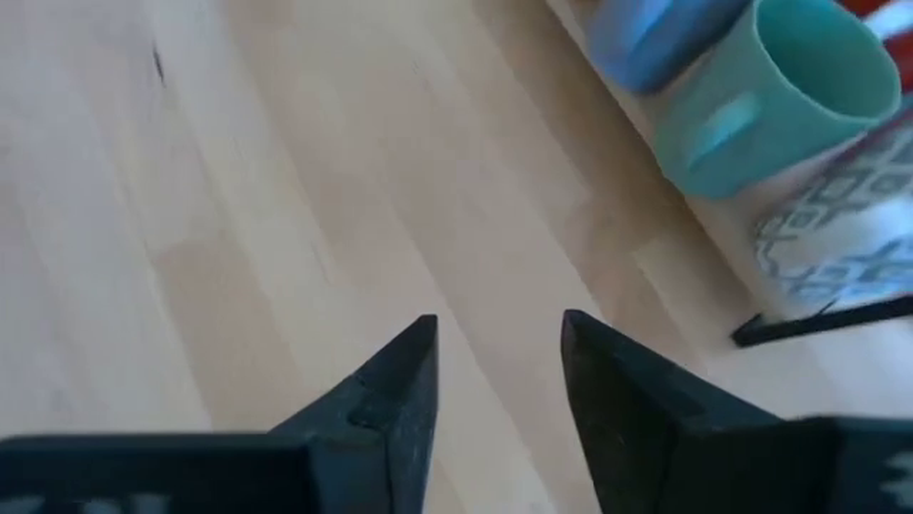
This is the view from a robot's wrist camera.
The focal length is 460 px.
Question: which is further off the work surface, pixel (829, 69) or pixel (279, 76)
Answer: Pixel (829, 69)

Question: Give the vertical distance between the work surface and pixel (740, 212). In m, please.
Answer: Roughly 0.043 m

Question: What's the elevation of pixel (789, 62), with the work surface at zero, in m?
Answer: Roughly 0.110 m

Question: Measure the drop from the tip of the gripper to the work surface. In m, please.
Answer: Roughly 0.169 m

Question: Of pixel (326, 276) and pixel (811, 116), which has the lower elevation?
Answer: Pixel (326, 276)

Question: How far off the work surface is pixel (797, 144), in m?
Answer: Roughly 0.116 m

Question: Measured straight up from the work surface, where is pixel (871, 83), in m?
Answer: Roughly 0.134 m

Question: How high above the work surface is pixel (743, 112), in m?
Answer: Roughly 0.122 m

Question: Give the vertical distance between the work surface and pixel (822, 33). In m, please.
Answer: Roughly 0.128 m

